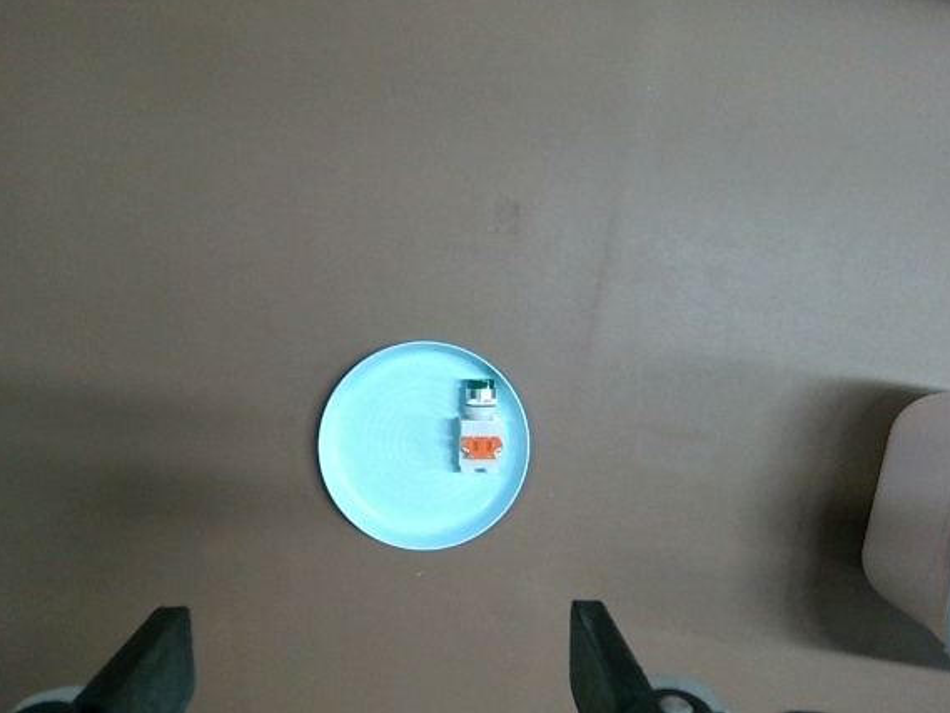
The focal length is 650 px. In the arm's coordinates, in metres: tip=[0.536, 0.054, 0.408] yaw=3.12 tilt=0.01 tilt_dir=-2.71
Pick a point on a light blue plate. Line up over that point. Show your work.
Light blue plate: at (389, 424)
Going straight down, the gripper lands at: (411, 404)
Gap right in the picture ≈ -0.020 m
Gap up in the picture ≈ -0.017 m
Picture right, in the arm's axes = (cos(yaw), sin(yaw)) = (cos(3.12), sin(3.12)) = (-1.000, 0.022)
Picture up, in the arm's axes = (-sin(yaw), cos(yaw)) = (-0.022, -1.000)
Move = gap right · picture right + gap up · picture up = -0.020 · (-1.000, 0.022) + (-0.017) · (-0.022, -1.000) = (0.020, 0.017) m
Goal = tip + move = (0.536, 0.054) + (0.020, 0.017) = (0.556, 0.071) m
Length of the move = √(0.020² + 0.017²) = 0.026 m
Lined up before the move (within 0.02 m)? 0.026 ≥ 0.02, so no
